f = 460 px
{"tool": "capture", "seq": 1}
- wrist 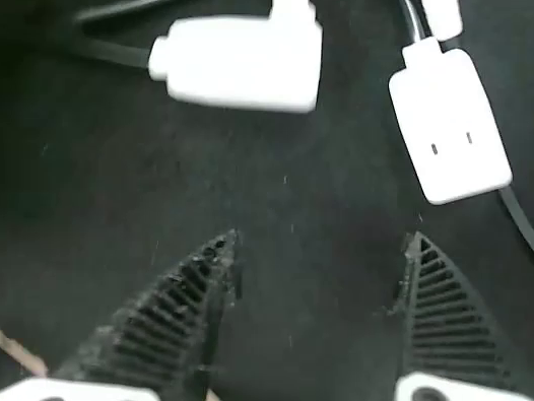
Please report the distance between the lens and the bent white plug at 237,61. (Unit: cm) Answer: 15.4 cm
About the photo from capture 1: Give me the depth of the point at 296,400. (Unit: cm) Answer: 22.4 cm
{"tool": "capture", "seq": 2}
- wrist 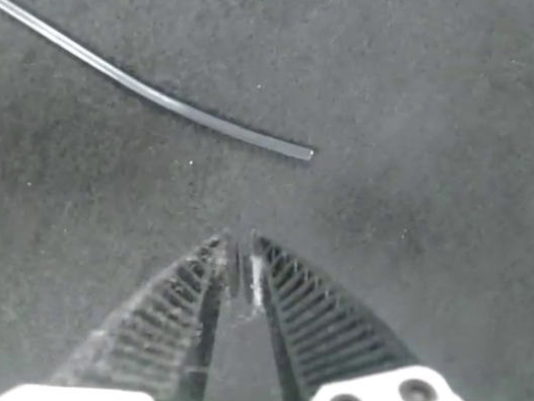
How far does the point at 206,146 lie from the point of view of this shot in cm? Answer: 17.8 cm
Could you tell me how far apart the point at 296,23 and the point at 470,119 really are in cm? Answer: 8.3 cm
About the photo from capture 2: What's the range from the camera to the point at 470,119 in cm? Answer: 19.1 cm
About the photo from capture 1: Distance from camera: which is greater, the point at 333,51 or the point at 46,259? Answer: the point at 46,259
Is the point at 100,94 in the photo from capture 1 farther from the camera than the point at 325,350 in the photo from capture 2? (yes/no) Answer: yes
